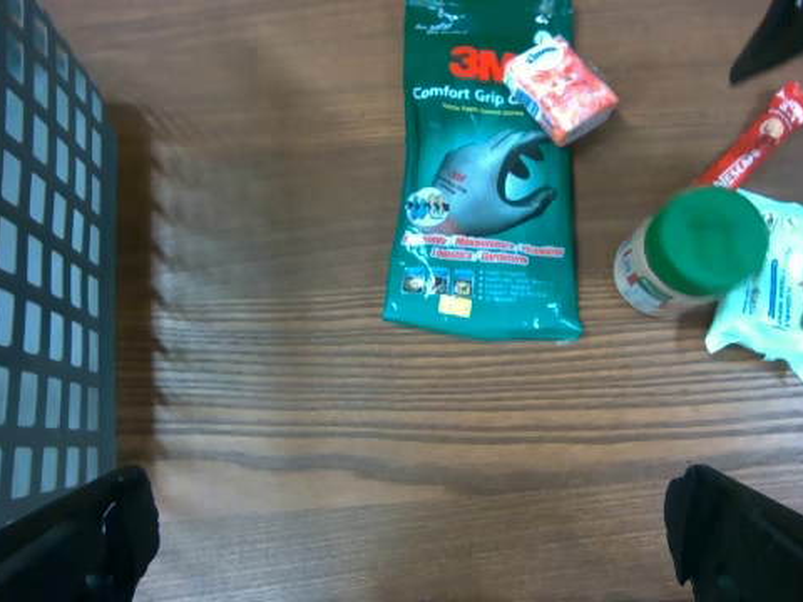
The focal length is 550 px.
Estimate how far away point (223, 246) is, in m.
0.412
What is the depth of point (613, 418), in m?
0.378
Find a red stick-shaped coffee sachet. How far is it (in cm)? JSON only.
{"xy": [792, 107], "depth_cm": 42.1}
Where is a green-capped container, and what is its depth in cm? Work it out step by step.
Location: (695, 249)
Edge pixels: (625, 296), (754, 207)
Apparent size = √((754 − 625)² + (296 − 207)²) = 157 px
Physical size ≈ 9.6 cm
Depth = focal length × physical size ÷ apparent size = 550 × 9.6 ÷ 157 = 33.6 cm
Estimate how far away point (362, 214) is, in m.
0.417
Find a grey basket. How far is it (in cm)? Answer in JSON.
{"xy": [0, 141], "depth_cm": 26.5}
